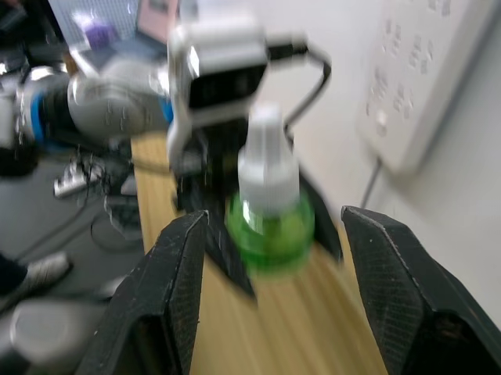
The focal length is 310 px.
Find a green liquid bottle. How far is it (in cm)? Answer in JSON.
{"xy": [270, 216], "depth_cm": 13.0}
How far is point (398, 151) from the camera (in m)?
0.273
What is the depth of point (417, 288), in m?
0.062
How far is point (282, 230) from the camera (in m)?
0.135
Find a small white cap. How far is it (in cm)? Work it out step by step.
Pixel: (268, 169)
Opposite edges: (238, 160), (294, 157)
Size in the image = sqrt((294 - 238)^2 + (160 - 157)^2) = 56 px
Physical size ≈ 2.2 cm
Distance from the camera = focal length * physical size / size in the image = 310 * 2.2 / 56 = 12.2 cm
